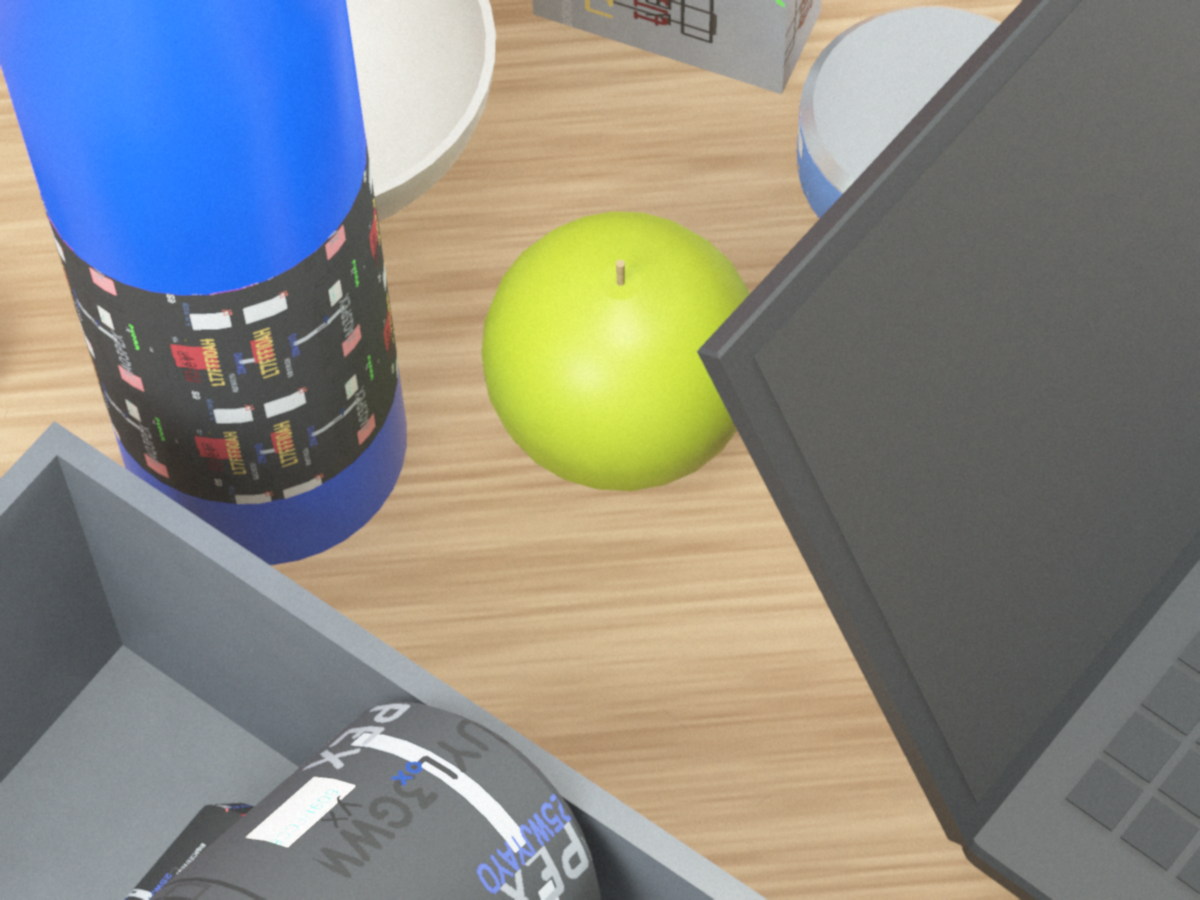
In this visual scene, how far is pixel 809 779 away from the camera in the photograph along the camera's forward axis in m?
0.909

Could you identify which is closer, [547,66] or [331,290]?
[331,290]

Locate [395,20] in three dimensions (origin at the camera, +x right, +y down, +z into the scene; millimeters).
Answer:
(-67, -142, 1025)

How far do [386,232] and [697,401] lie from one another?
151 millimetres

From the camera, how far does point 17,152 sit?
102.2cm

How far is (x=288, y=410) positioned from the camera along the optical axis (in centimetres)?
87.1

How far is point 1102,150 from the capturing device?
847 mm

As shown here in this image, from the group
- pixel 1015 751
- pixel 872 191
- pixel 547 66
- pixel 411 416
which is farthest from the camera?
pixel 547 66

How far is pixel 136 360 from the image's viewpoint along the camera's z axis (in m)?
0.850

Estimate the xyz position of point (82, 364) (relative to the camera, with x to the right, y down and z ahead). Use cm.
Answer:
(-16.3, -2.7, 98.2)

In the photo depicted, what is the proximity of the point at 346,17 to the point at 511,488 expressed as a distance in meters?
0.218

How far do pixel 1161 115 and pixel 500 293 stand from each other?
0.200 meters

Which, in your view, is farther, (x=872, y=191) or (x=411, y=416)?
(x=411, y=416)

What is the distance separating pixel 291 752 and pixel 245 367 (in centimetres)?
12.5

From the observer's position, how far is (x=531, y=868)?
2.490ft

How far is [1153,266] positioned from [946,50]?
14.7cm

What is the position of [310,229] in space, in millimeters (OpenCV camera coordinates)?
(-75, -57, 807)

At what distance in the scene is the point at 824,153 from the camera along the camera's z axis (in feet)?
3.200

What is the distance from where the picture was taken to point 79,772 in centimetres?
91.0

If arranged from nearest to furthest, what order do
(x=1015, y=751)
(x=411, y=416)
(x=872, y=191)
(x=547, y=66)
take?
(x=872, y=191) → (x=1015, y=751) → (x=411, y=416) → (x=547, y=66)

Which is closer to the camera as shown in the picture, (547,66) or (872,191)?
(872,191)

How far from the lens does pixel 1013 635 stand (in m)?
0.874

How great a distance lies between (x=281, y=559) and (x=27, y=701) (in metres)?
0.092
